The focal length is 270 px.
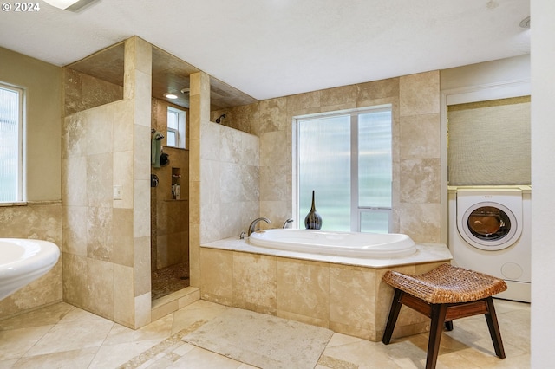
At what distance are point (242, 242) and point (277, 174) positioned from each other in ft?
3.92

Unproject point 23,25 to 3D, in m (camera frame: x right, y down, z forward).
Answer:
(-1.90, -1.19, 1.99)

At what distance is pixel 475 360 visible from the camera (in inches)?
67.2

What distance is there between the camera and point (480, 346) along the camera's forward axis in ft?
6.15

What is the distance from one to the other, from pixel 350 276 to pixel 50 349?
7.15 ft

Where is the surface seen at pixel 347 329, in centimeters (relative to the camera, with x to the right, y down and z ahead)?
(53, 109, 200)

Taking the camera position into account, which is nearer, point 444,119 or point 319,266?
point 319,266

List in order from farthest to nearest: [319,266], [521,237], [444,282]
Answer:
[521,237] > [319,266] > [444,282]

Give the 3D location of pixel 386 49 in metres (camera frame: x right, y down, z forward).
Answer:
(0.97, -1.21, 2.37)

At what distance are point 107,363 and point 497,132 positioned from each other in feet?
12.4

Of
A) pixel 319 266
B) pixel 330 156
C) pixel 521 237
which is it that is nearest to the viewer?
pixel 319 266

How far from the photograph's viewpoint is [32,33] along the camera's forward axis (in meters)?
2.09

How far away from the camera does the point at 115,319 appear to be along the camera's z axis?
2.22 metres

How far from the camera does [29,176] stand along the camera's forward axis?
2.43 meters

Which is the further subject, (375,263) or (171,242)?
(171,242)

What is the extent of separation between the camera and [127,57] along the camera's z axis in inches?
86.4

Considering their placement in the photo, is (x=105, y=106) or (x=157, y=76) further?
(x=157, y=76)

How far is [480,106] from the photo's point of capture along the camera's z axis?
2.71 meters

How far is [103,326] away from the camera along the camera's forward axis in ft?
7.06

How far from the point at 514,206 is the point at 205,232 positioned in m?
3.01

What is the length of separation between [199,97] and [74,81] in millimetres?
1276

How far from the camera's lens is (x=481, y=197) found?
2.60 m

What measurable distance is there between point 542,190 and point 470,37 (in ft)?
7.27
